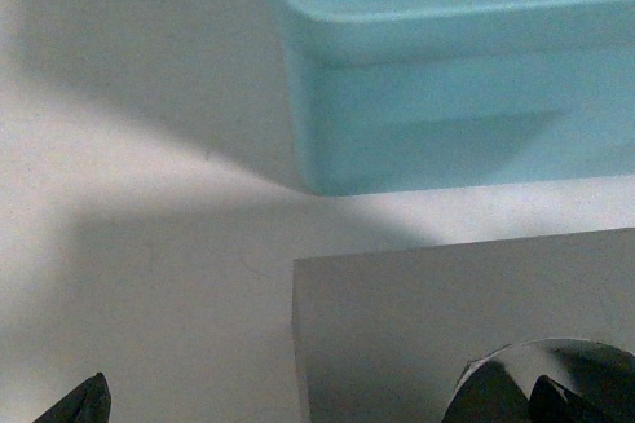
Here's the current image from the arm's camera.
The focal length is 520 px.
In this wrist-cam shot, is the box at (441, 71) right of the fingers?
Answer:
Yes.
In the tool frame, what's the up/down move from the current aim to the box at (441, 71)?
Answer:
Looks like 5.3 centimetres up.
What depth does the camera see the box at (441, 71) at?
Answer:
That's 10.2 centimetres.
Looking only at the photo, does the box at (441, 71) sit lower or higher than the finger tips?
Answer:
The box at (441, 71) is higher in the photo.
